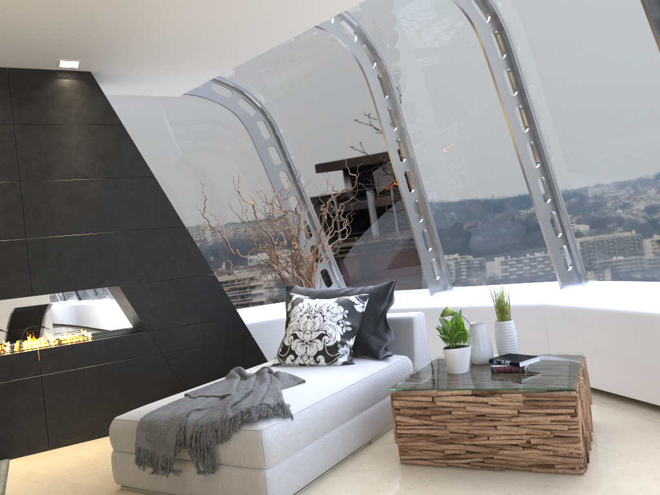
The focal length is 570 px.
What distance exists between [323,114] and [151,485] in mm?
3907

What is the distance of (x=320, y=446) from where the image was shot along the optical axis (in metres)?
3.07

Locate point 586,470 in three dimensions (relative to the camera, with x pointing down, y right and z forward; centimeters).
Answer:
(110, 126, 280)

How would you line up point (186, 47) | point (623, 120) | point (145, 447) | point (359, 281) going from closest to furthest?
point (145, 447) → point (623, 120) → point (186, 47) → point (359, 281)

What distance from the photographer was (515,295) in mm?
4798

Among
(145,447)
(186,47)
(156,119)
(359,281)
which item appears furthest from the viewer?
(359,281)

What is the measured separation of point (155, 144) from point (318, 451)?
381 centimetres

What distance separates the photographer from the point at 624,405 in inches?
147

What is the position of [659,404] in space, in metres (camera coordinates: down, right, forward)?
(0.95, 2.01, 3.48)

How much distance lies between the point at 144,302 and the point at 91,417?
0.96 metres

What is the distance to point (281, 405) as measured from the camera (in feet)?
9.58

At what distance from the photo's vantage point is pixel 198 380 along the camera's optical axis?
15.9 feet

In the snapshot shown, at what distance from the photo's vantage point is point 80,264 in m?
4.47

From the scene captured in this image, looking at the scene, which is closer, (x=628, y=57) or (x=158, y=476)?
(x=158, y=476)

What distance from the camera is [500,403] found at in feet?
9.51

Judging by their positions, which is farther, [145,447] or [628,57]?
[628,57]

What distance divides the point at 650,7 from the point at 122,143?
3.79m

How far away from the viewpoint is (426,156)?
5.28m

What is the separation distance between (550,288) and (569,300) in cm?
44

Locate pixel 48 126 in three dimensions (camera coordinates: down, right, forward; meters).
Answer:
(-0.94, -2.18, 4.43)

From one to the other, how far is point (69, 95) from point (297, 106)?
2.28 m

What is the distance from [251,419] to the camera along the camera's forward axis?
9.12 feet
